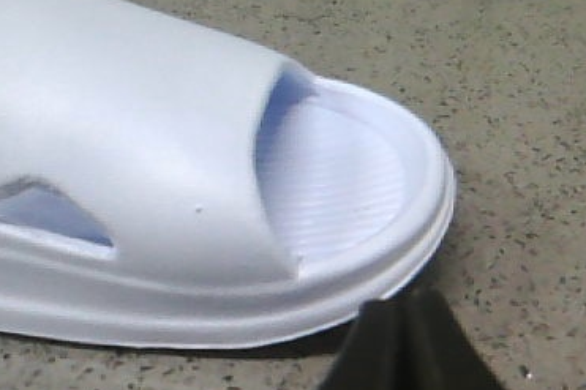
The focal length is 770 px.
> Would a rightward sideways sweep of the gripper, in the camera's view, be the direction that could clip the slipper?
No.
> Would a gripper nudging the triangular side cut-out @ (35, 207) straight to the image's vertical midline push it left or right?
Right.
